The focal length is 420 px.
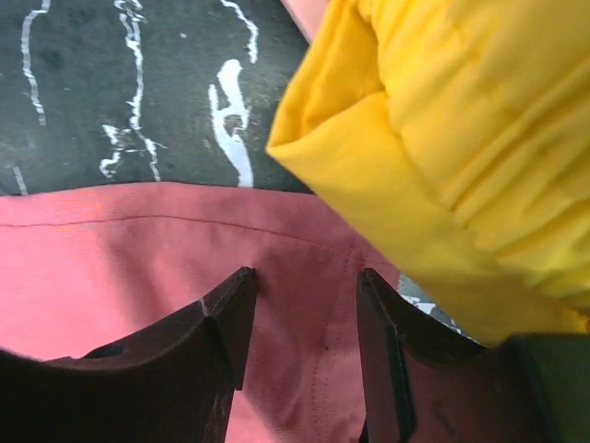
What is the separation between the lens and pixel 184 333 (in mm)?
86

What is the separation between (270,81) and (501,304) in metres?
0.105

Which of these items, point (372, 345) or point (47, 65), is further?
point (47, 65)

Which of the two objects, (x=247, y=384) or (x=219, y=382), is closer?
(x=219, y=382)

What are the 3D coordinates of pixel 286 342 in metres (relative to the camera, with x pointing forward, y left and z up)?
(0.164, 0.003, -0.048)

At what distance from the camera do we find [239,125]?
148 millimetres

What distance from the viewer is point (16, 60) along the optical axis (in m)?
0.145

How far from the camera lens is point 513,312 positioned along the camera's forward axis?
7.7 cm

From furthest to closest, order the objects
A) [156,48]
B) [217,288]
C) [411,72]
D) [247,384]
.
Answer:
1. [247,384]
2. [156,48]
3. [217,288]
4. [411,72]

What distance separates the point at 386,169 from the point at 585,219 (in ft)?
0.109

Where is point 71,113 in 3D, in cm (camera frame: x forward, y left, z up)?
(14.8, 7.6, 3.7)

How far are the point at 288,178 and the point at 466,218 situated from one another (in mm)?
88

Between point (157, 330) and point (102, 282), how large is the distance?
0.082 meters

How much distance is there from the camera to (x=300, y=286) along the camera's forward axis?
0.525 feet

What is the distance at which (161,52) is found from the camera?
0.144 meters

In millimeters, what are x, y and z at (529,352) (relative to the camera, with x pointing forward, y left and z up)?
(33, -19, -11)

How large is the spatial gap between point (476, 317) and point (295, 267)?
84 mm

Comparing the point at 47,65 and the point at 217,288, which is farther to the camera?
the point at 47,65

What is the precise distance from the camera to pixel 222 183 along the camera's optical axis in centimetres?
15.3

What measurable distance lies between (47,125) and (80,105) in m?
0.014

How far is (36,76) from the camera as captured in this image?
0.146 m

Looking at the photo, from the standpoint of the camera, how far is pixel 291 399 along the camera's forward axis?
16.9 centimetres

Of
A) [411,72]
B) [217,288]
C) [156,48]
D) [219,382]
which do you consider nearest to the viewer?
[411,72]
